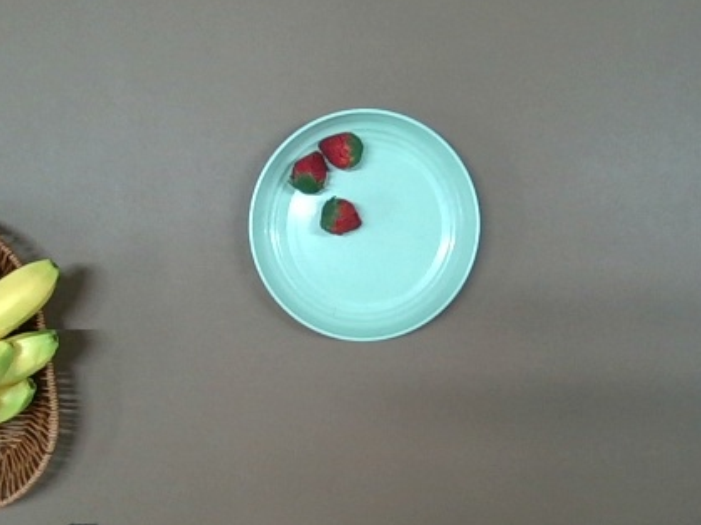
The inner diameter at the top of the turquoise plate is 18.8 cm.
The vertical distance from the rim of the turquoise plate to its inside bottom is 1.8 cm.
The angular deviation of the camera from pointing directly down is 3 degrees.
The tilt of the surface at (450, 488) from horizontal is 0 degrees.
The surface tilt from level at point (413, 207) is 3 degrees.
